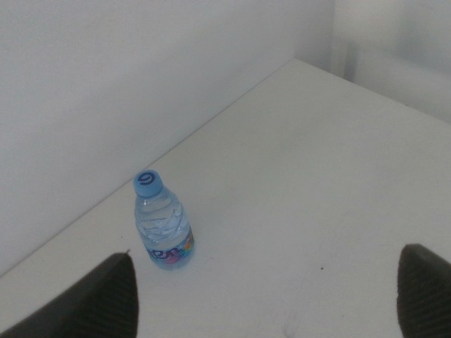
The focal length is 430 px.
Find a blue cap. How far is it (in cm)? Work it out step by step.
Location: (146, 181)
Edge pixels: (134, 188), (160, 179)
Apparent span = √((160 − 134)² + (188 − 179)²) = 28 px
Physical span ≈ 3.1 cm
Depth = focal length × physical span ÷ apparent span = 430 × 3.1 ÷ 28 = 47.6 cm
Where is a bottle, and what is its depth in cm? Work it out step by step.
Location: (161, 218)
Edge pixels: (137, 229), (184, 209)
Apparent span = √((184 − 137)² + (229 − 209)²) = 51 px
Physical span ≈ 6.3 cm
Depth = focal length × physical span ÷ apparent span = 430 × 6.3 ÷ 51 = 53.1 cm
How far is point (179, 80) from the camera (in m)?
0.72
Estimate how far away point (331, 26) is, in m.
0.98
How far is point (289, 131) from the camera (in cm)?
78.0
